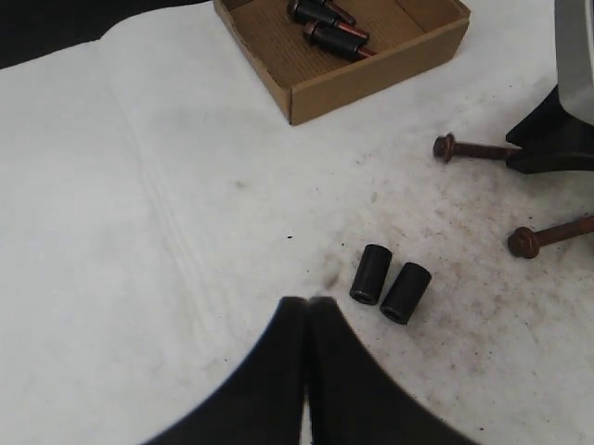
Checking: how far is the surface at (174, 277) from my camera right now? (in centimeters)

29

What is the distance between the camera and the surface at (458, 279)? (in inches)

11

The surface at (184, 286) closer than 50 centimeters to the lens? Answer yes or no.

Yes

